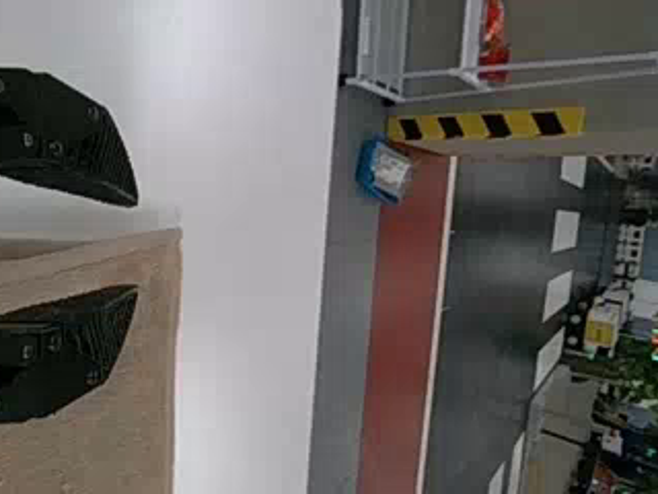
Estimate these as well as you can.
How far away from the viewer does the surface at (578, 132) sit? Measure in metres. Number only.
1.73
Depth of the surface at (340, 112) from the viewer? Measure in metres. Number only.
1.85
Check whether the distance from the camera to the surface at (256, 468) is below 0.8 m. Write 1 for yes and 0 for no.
1
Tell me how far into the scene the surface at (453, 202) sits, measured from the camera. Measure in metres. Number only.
3.04
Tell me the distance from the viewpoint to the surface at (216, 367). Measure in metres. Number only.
0.37
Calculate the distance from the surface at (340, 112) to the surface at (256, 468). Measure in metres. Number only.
1.63
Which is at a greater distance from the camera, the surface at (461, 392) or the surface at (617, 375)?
surface at (617, 375)
